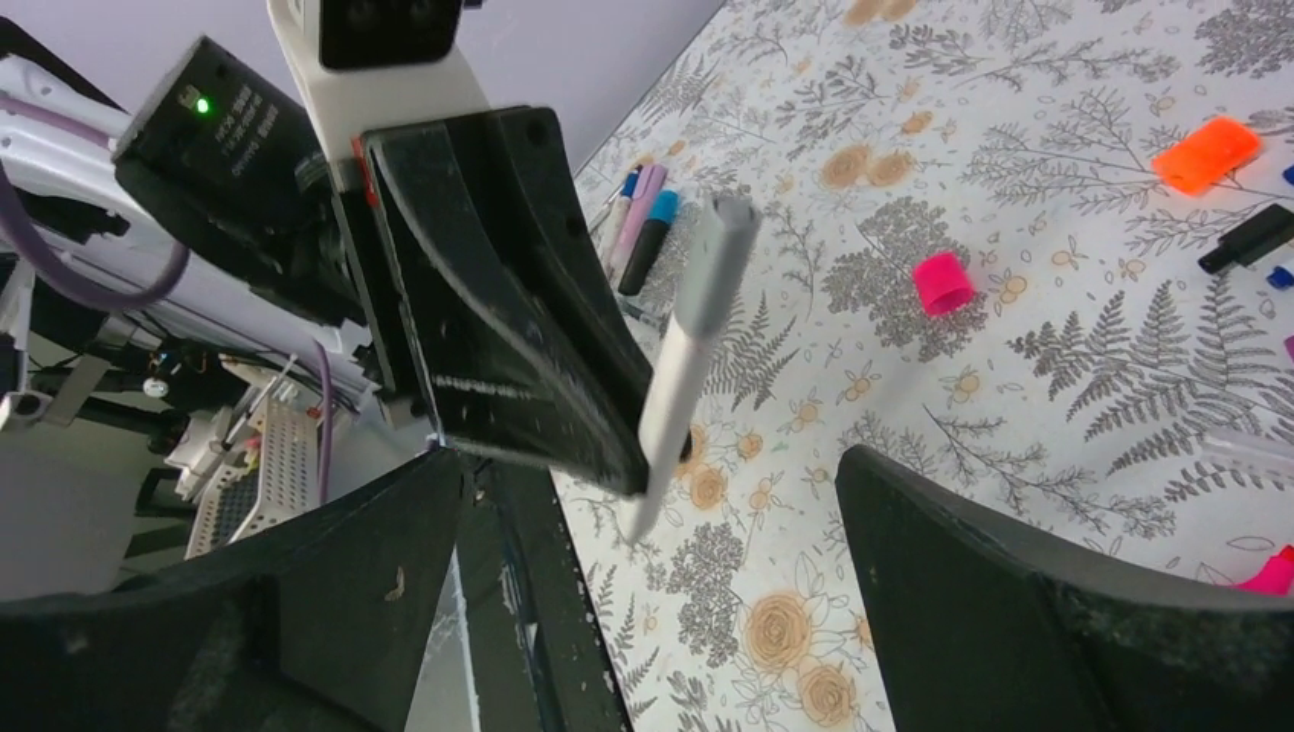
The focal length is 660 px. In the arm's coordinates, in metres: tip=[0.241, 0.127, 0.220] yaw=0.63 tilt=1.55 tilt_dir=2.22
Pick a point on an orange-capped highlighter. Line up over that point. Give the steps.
Orange-capped highlighter: pixel (1224, 144)
Where the gripper would land: (992, 652)
Offset right in the picture ≈ 0.167 m
Offset up in the picture ≈ 0.187 m
Picture right, in the arm's axes = (cos(yaw), sin(yaw)) = (cos(0.63), sin(0.63)) = (0.808, 0.589)
Picture up, in the arm's axes = (-sin(yaw), cos(yaw)) = (-0.589, 0.808)
Move = offset right * picture right + offset up * picture up = 0.167 * (0.808, 0.589) + 0.187 * (-0.589, 0.808) = (0.025, 0.249) m
New position = tip + move = (0.241, 0.127) + (0.025, 0.249) = (0.266, 0.376) m
Distance to move = sqrt(0.025^2 + 0.249^2) = 0.250 m
Lined up before the move (within 0.02 m)? 0.250 >= 0.02, so no
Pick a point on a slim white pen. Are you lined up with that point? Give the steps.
Slim white pen: pixel (730, 224)
Where the gripper would land: (992, 652)
Offset right in the picture ≈ 0.041 m (measured parallel to the ground, though from here the point appears left of the landing spot)
Offset up in the picture ≈ 0.024 m
Picture right, in the arm's axes = (cos(yaw), sin(yaw)) = (cos(0.63), sin(0.63)) = (0.808, 0.589)
Picture up, in the arm's axes = (-sin(yaw), cos(yaw)) = (-0.589, 0.808)
Move = offset right * picture right + offset up * picture up = 0.041 * (0.808, 0.589) + 0.024 * (-0.589, 0.808) = (0.019, 0.044) m
New position = tip + move = (0.241, 0.127) + (0.019, 0.044) = (0.260, 0.171) m
Distance to move = sqrt(0.019^2 + 0.044^2) = 0.048 m
Lined up (within 0.02 m)? 0.048 >= 0.02, so no
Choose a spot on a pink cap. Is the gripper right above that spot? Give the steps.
Pink cap: pixel (945, 290)
Where the gripper would land: (992, 652)
Offset right in the picture ≈ 0.036 m (measured parallel to the ground, though from here the point appears left of the landing spot)
Offset up in the picture ≈ 0.179 m
Picture right, in the arm's axes = (cos(yaw), sin(yaw)) = (cos(0.63), sin(0.63)) = (0.808, 0.589)
Picture up, in the arm's axes = (-sin(yaw), cos(yaw)) = (-0.589, 0.808)
Move = offset right * picture right + offset up * picture up = 0.036 * (0.808, 0.589) + 0.179 * (-0.589, 0.808) = (-0.076, 0.166) m
New position = tip + move = (0.241, 0.127) + (-0.076, 0.166) = (0.165, 0.293) m
Distance to move = sqrt((-0.076)^2 + 0.166^2) = 0.183 m
Lined up (within 0.02 m)? 0.183 >= 0.02, so no
